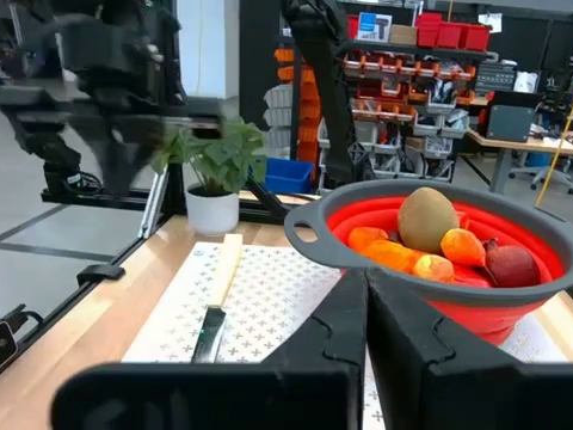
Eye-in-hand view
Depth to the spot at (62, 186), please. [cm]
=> 84.0 cm
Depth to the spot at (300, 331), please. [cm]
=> 6.7 cm
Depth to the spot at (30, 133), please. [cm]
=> 35.9 cm
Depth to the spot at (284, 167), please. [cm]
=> 270.8 cm
